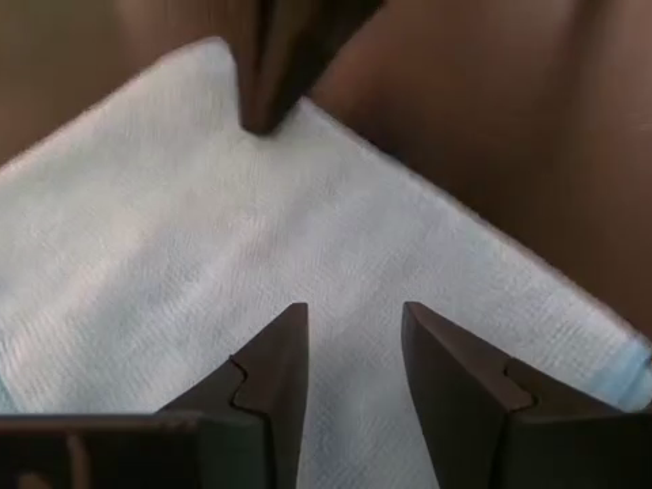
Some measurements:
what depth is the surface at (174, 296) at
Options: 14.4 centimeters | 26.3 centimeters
14.4 centimeters
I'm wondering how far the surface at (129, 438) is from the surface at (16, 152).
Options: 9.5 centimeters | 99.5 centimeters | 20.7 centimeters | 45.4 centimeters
20.7 centimeters
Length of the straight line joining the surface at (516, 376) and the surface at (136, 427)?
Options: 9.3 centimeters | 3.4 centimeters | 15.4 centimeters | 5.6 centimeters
5.6 centimeters
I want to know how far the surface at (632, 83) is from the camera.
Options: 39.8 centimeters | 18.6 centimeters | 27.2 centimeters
18.6 centimeters
